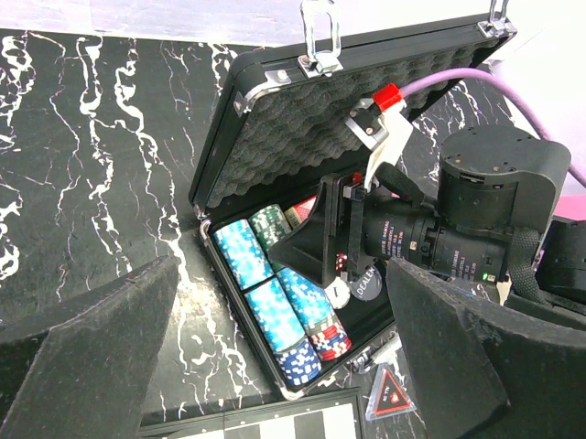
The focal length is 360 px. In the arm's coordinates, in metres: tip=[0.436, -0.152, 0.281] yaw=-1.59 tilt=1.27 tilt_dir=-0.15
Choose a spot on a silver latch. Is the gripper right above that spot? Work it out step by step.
Silver latch: pixel (316, 63)
Where the gripper would land: (185, 323)
Offset right in the picture: about 0.025 m
Offset up in the picture: about 0.125 m
Picture right, in the arm's axes = (cos(yaw), sin(yaw)) = (cos(-1.59), sin(-1.59)) = (-0.019, -1.000)
Picture up, in the arm's axes = (-sin(yaw), cos(yaw)) = (1.000, -0.019)
Move = offset right * picture right + offset up * picture up = 0.025 * (-0.019, -1.000) + 0.125 * (1.000, -0.019) = (0.125, -0.027) m
Target = tip + move = (0.436, -0.152) + (0.125, -0.027) = (0.561, -0.179) m
Distance to move = sqrt(0.125^2 + (-0.027)^2) = 0.128 m
Lined up (within 0.02 m)? 0.128 >= 0.02, so no
